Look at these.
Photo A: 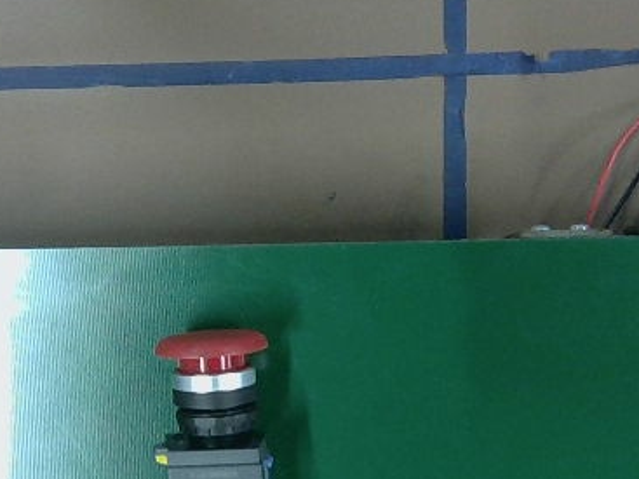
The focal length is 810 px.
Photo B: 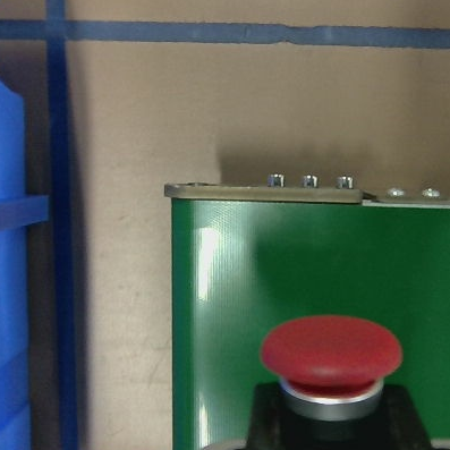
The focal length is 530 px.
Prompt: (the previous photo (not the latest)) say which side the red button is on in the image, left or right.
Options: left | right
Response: left

